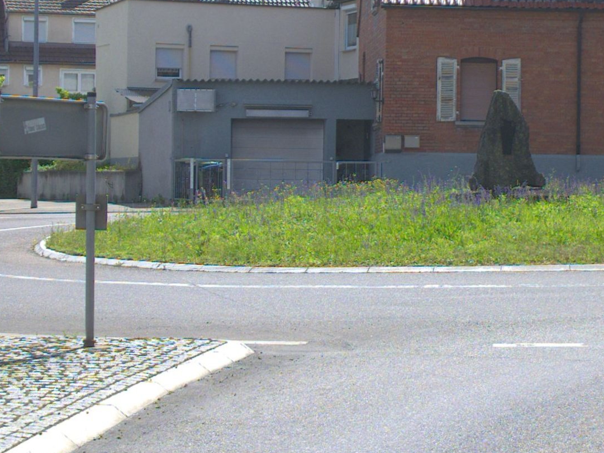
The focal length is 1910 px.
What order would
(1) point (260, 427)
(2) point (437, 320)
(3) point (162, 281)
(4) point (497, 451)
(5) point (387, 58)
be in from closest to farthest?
(4) point (497, 451), (1) point (260, 427), (2) point (437, 320), (3) point (162, 281), (5) point (387, 58)

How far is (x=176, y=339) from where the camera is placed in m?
13.8

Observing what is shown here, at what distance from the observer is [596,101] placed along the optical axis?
45.9m

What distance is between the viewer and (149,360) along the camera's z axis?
12.5 meters

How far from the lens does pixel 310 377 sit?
12288 mm

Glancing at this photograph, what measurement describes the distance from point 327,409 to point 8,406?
183cm

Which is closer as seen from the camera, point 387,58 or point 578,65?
point 578,65

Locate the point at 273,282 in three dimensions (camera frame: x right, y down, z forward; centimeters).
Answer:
(-31, 61, 2093)

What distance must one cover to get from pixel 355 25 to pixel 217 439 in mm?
50479

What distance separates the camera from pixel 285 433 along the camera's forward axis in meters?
10.0

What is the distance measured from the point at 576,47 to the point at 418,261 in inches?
961

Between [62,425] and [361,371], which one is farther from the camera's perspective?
[361,371]

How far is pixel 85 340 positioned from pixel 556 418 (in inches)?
173

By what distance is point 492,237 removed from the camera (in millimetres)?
23876

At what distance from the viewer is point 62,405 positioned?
10482 mm

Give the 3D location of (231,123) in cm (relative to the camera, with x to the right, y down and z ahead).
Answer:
(-176, -256, 4788)

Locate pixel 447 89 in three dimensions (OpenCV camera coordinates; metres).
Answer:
(3.48, -3.27, 45.71)

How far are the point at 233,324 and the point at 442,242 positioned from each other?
8071 mm

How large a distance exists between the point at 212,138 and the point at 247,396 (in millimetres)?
36714

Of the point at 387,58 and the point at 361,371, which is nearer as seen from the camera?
the point at 361,371

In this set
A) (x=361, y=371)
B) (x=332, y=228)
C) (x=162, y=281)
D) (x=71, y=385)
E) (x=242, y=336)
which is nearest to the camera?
(x=71, y=385)

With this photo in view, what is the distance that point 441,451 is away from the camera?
30.9 ft

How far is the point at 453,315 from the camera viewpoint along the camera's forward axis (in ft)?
55.4
